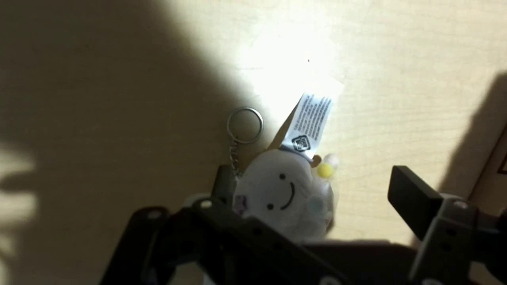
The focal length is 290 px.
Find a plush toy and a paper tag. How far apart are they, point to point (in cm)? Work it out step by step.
Plush toy: at (284, 195), depth ~ 17.4 cm
Paper tag: at (302, 141), depth ~ 20.9 cm
Difference across the image ~ 3.7 cm
Depth difference = 20.9 - 17.4 = 3.5 cm
Distance = sqrt(difference across the image**2 + depth difference**2) = sqrt(3.7**2 + 3.5**2) = 5.1 cm
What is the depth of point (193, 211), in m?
0.11
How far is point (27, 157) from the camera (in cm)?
20.3
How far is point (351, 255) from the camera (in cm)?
9.0
